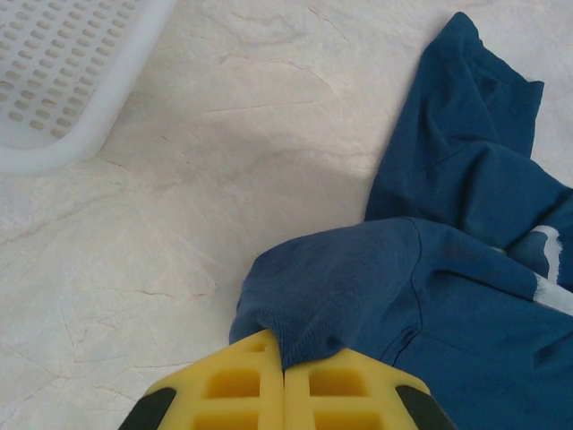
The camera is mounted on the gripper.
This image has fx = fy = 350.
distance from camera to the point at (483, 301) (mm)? The depth is 270 millimeters.
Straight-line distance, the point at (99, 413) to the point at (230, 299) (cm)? approx 11.8 centimeters
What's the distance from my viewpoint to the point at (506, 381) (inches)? 11.1 inches.
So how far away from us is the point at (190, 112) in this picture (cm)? It's about 29.3 centimeters away.
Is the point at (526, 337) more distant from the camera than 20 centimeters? yep
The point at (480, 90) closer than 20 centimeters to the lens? nope
